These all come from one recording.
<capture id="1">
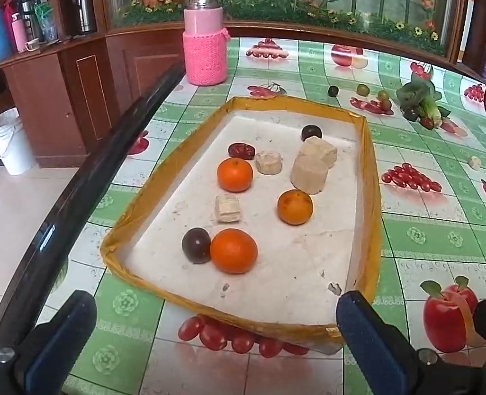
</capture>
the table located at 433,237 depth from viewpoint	25.9 centimeters.
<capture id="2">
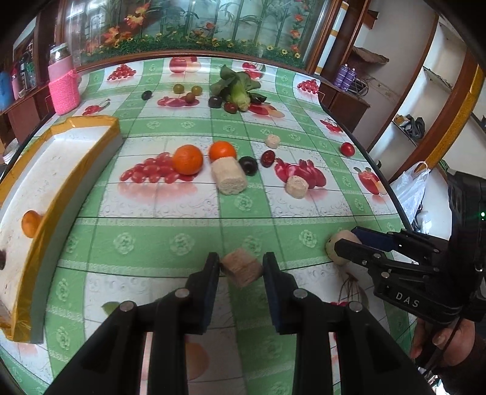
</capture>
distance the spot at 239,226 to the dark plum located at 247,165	7.7 centimeters.
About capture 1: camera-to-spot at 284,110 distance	38.0 centimeters.
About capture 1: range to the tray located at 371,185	24.7 centimeters.
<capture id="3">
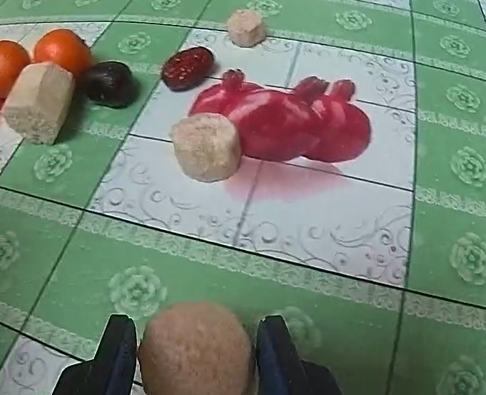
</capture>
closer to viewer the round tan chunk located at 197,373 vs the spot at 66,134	The round tan chunk located at 197,373.
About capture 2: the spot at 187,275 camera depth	14.9 centimeters.
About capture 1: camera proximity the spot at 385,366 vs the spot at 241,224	The spot at 385,366.
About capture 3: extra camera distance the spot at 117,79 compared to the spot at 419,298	5.5 centimeters.
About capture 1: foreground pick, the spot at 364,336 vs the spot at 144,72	The spot at 364,336.
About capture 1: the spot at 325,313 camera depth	19.7 centimeters.
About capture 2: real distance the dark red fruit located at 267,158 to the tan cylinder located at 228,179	8.4 centimeters.
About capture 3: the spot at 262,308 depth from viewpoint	15.2 centimeters.
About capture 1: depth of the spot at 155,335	18.1 centimeters.
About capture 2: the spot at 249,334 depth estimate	12.9 centimeters.
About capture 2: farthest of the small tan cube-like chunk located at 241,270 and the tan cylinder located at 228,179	The tan cylinder.
